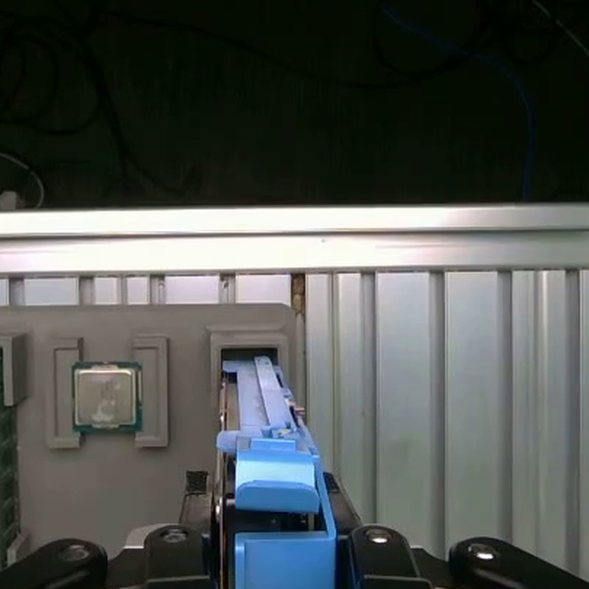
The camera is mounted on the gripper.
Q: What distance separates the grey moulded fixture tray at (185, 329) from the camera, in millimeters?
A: approximately 317 mm
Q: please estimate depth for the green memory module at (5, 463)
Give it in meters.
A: approximately 0.299 m
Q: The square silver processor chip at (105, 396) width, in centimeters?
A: approximately 3.6 cm
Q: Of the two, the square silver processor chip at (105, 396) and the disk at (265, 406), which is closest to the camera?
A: the disk
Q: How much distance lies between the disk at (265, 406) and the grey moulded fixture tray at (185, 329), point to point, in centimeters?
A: approximately 13.8 cm
